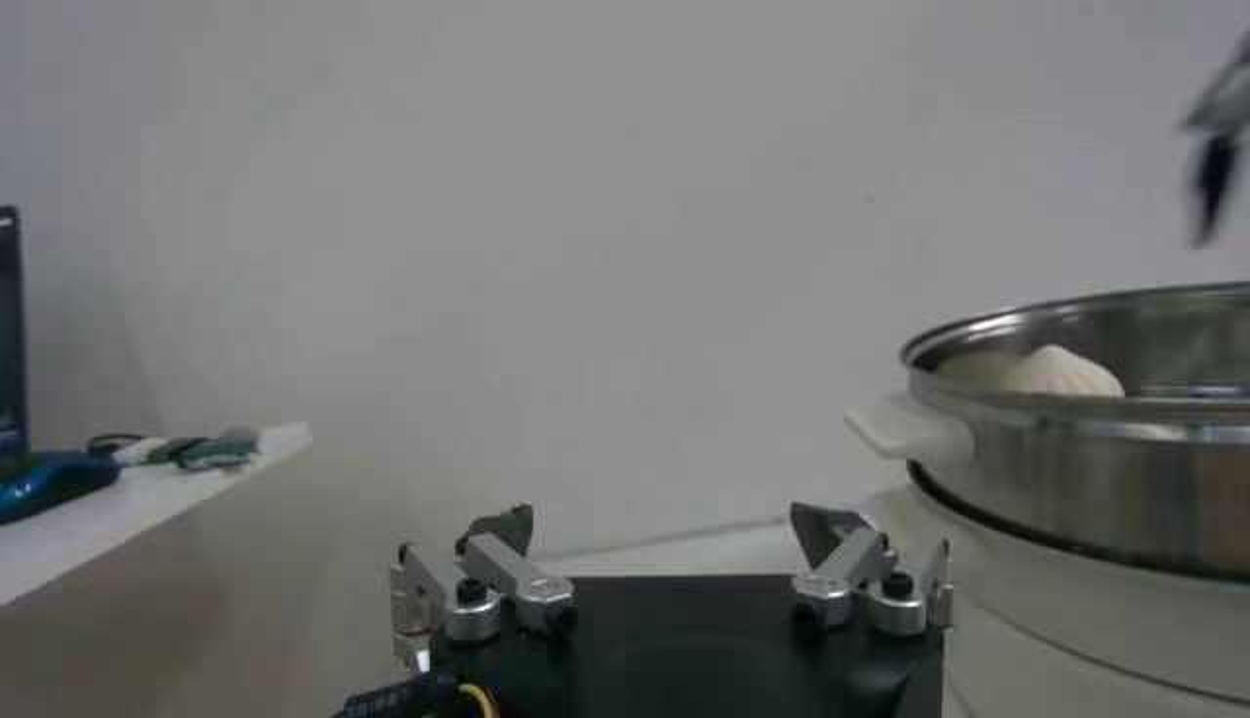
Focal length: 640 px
**Looking at this picture, how long is the white handle @ (905, 430) (mm)? Just the number.**
73

